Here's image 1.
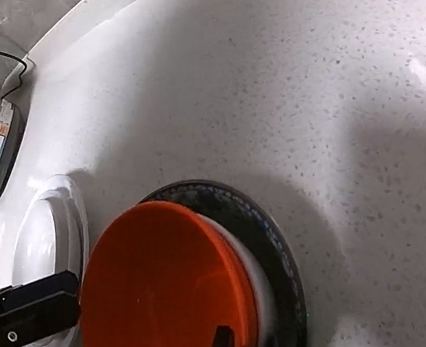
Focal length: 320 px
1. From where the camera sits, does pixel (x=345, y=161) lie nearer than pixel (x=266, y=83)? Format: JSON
{"answer": true}
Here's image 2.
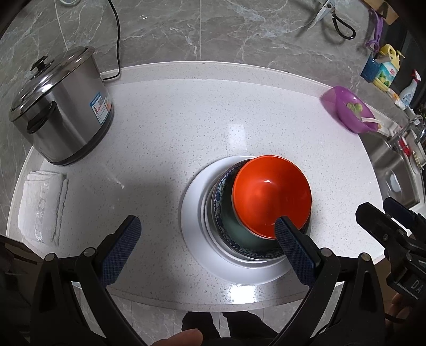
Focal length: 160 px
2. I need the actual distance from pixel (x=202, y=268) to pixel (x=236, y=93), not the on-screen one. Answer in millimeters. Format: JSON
{"answer_mm": 405}
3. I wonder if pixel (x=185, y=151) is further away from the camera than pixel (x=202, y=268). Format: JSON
{"answer": true}
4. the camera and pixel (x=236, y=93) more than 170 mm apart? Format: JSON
{"answer": true}
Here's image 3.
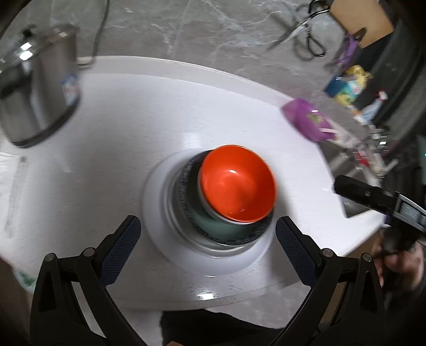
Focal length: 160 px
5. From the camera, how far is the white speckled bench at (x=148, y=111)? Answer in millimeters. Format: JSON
{"answer_mm": 295}
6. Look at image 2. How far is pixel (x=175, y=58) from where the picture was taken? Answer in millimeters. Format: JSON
{"answer_mm": 324}
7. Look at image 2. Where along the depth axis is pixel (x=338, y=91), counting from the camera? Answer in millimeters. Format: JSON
{"answer_mm": 340}
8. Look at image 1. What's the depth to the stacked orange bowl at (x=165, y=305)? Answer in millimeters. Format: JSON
{"answer_mm": 166}
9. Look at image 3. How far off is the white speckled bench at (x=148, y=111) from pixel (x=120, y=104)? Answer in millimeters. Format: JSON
{"answer_mm": 66}
